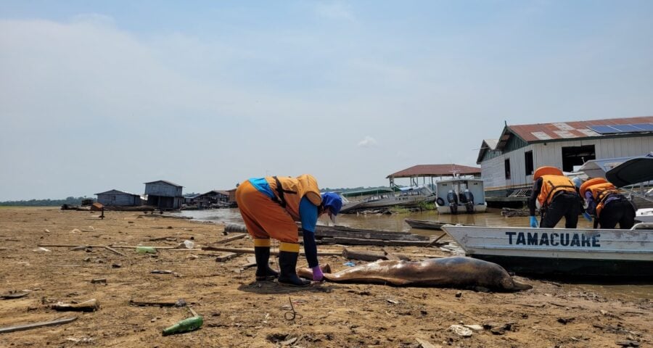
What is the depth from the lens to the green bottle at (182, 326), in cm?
378.3
